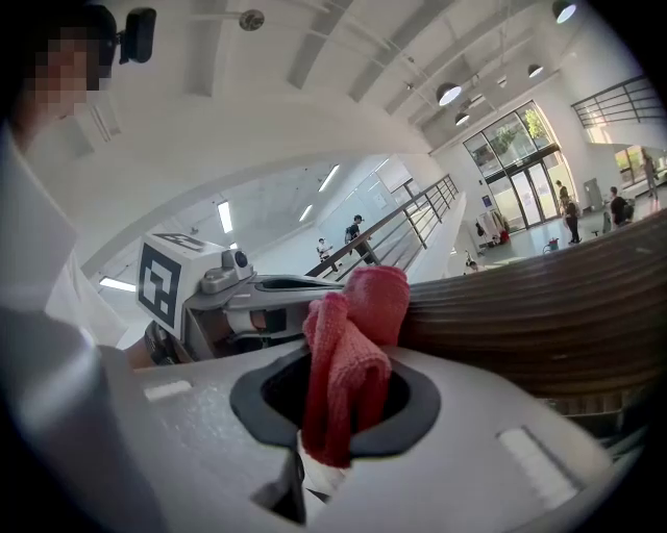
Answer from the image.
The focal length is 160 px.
What's the z-distance of pixel x=242, y=234 from the camera, in metres?
Answer: Approx. 5.48 m.
Say how far pixel x=242, y=234 is from the cloth located at x=349, y=355. I need it in metres.
Answer: Approx. 6.68 m.
Which one is farther, camera-wise: the cloth located at x=349, y=355 or pixel x=266, y=188?
Answer: Pixel x=266, y=188.
Looking at this photo, what's the depth of pixel x=327, y=148, in metres?
Answer: Approx. 1.79 m.
Can you estimate how far pixel x=292, y=263 is from pixel x=458, y=200, in metres?
Answer: Approx. 6.63 m.
I need the actual distance from pixel x=266, y=188 to pixel x=321, y=213, not the on-screen one. I need it in metres.
Answer: Approx. 3.14 m.
does pixel x=292, y=263 sit closer to the lens than pixel x=458, y=200 does
Answer: No.
Does pixel x=321, y=213 appear closer to the camera than pixel x=374, y=388 in this picture?
Answer: No.
